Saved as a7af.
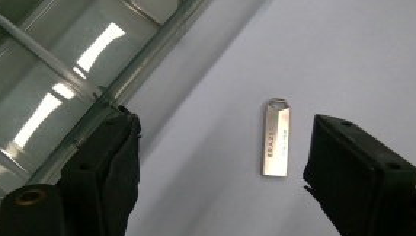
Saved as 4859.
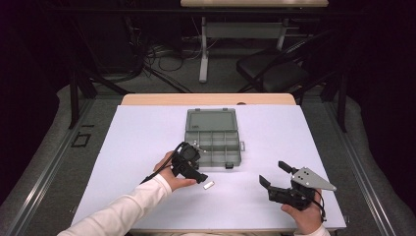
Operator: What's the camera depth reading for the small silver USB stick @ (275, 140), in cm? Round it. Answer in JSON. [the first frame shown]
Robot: {"result_cm": 16}
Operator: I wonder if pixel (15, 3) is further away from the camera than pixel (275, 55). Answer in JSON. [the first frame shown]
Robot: {"result": false}
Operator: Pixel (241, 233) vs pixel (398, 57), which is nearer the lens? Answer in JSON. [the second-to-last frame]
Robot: {"result": "pixel (241, 233)"}
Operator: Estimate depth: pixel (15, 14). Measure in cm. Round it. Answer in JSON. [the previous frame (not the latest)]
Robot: {"result_cm": 15}
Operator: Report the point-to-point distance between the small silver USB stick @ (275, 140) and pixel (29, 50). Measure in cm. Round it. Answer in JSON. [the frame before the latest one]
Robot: {"result_cm": 13}
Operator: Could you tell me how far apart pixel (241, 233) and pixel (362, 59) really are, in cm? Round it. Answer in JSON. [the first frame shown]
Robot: {"result_cm": 11}
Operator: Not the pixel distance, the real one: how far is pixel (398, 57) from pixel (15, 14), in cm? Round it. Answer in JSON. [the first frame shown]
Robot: {"result_cm": 20}
